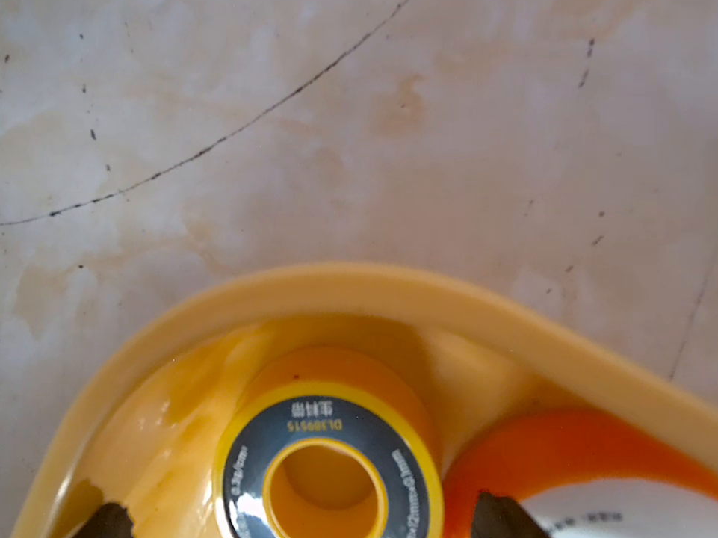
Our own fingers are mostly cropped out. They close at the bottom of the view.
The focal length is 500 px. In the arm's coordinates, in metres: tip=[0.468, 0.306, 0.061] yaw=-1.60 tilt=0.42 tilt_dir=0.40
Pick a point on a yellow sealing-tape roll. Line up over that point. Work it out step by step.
Yellow sealing-tape roll: pixel (324, 471)
Where the gripper would land: (331, 456)
Gap right in the image ≈ -0.002 m
Gap up in the image ≈ -0.004 m
Image right, in the arm's axes = (cos(yaw), sin(yaw)) = (cos(-1.60), sin(-1.60)) = (-0.029, -1.000)
Image up, in the arm's axes = (-sin(yaw), cos(yaw)) = (1.000, -0.029)
Move = gap right × image right + gap up × image up = -0.002 × (-0.029, -1.000) + (-0.004) × (1.000, -0.029) = (-0.004, 0.002) m
Target = tip + move = (0.468, 0.306) + (-0.004, 0.002) = (0.464, 0.308) m
Distance to move = √((-0.004)² + 0.002²) = 0.004 m
Already lined up (within 0.02 m)? 0.004 < 0.02, so yes
